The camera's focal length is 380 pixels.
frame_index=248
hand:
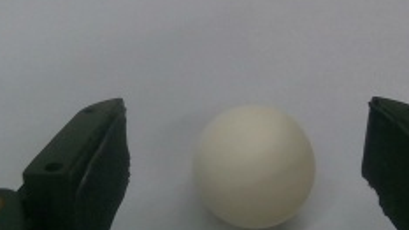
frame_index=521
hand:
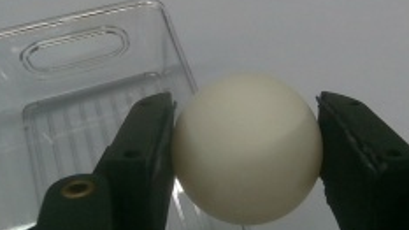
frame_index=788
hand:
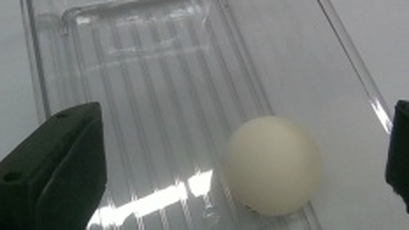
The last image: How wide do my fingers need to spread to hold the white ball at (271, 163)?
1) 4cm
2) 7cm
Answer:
1)
